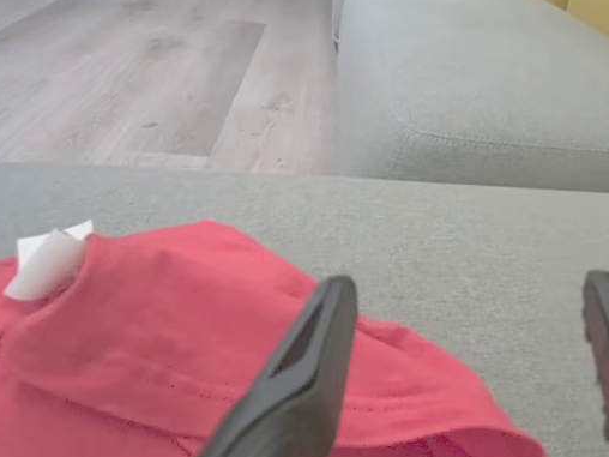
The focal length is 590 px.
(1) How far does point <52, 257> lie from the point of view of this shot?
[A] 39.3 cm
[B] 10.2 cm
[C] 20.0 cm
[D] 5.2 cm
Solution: C
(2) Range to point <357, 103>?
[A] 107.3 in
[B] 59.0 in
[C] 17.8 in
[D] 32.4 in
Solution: D
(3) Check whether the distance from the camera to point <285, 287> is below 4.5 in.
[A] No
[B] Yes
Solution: A
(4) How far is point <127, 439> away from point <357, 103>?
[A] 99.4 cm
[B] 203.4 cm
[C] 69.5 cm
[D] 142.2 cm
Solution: C
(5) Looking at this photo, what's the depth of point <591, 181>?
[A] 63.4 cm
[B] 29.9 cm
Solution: A
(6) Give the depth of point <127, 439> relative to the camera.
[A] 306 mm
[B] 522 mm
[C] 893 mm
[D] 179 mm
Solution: D
